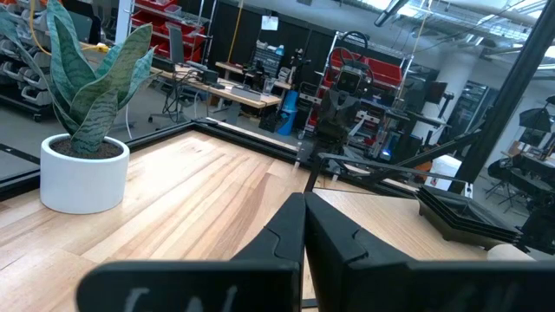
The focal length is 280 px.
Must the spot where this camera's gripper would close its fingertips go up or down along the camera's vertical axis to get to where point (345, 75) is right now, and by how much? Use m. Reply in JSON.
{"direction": "up", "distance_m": 0.195}

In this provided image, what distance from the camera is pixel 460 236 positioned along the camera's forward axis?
0.229m

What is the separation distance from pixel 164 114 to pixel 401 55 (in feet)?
12.253

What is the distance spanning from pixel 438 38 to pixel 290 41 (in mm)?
2390

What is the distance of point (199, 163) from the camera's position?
1.979 feet

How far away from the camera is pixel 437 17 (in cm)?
442.6

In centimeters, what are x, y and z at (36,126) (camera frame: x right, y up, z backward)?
(-234.6, 31.8, -268.2)

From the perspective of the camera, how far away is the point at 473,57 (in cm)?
439.4

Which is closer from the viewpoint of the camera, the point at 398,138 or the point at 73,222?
the point at 73,222

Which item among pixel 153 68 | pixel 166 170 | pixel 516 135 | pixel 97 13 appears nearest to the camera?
pixel 166 170

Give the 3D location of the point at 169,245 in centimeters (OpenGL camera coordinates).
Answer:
(-13.6, -10.7, -34.6)

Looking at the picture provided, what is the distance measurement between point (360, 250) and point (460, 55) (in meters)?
5.489

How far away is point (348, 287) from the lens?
0.188ft

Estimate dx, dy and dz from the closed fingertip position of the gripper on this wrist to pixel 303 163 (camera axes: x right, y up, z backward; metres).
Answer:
(0.056, 0.007, -0.663)

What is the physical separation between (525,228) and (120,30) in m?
5.089

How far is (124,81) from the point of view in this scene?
12.73 inches

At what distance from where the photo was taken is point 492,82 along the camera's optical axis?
4297mm

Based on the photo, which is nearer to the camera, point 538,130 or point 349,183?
point 349,183

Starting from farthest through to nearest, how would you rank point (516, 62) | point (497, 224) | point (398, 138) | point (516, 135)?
1. point (516, 135)
2. point (398, 138)
3. point (516, 62)
4. point (497, 224)

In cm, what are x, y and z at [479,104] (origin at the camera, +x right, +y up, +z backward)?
(310.5, 85.0, -433.0)

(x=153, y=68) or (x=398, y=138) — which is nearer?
(x=153, y=68)

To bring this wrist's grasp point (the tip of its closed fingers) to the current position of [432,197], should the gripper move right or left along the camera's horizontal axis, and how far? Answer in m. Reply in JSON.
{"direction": "right", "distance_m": 0.131}

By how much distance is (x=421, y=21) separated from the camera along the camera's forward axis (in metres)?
4.519

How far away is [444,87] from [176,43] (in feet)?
10.764

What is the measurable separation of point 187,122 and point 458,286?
2.727 feet

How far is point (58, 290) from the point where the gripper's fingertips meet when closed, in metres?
0.273

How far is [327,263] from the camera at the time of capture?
0.234 feet
